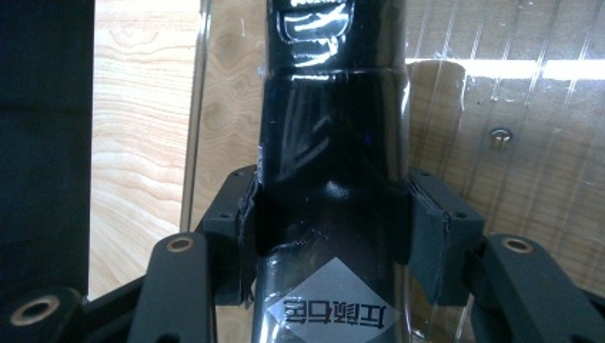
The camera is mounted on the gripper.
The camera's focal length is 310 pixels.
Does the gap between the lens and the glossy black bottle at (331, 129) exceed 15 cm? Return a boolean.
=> False
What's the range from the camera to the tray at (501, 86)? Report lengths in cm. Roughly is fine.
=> 11 cm.
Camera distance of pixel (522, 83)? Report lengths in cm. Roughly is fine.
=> 11 cm.
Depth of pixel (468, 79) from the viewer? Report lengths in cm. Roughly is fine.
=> 12 cm.
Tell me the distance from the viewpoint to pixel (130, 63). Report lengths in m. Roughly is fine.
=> 0.25 m.
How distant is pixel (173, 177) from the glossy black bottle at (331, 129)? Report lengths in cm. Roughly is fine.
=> 19 cm.
